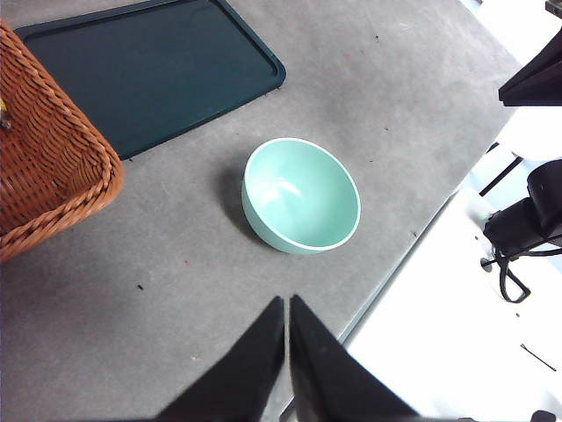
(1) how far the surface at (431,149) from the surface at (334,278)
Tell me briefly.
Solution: Somewhere around 28.8 centimeters.
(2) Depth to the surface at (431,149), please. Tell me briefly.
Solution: 58.7 centimeters.
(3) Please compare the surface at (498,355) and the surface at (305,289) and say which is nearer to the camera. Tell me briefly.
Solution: The surface at (305,289) is nearer the lens.
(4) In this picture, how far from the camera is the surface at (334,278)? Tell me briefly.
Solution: Estimated at 41.2 centimeters.
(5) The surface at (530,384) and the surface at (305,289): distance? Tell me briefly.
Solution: Around 29.9 centimeters.
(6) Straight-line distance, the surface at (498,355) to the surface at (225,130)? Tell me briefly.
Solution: Looks like 40.1 centimeters.
